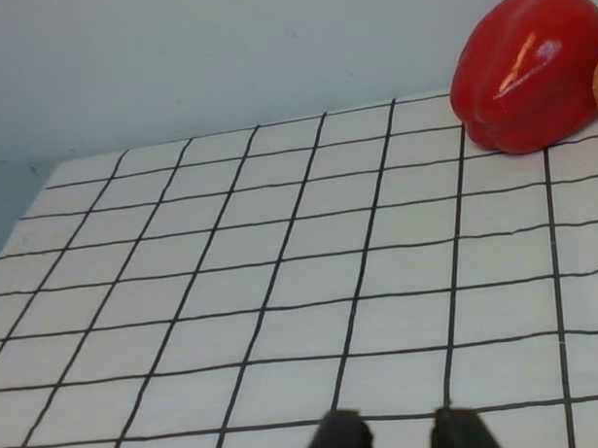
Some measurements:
the white tablecloth seen at x=512, y=303 camera distance ... 368 mm
distance from camera to pixel x=61, y=395 ... 407 mm
nearest to cam (pixel x=574, y=422|pixel x=45, y=266) ... pixel x=574, y=422
nearer the camera, pixel x=158, y=344 or pixel x=348, y=150 ... pixel x=158, y=344
sensor-to-pixel x=299, y=346 distance ... 387 mm
est. distance the white tablecloth seen at x=512, y=303 to pixel x=158, y=344 ... 166 mm
pixel x=558, y=203 depth value ... 417 mm
distance between pixel x=61, y=395 and pixel x=299, y=346 ... 111 mm
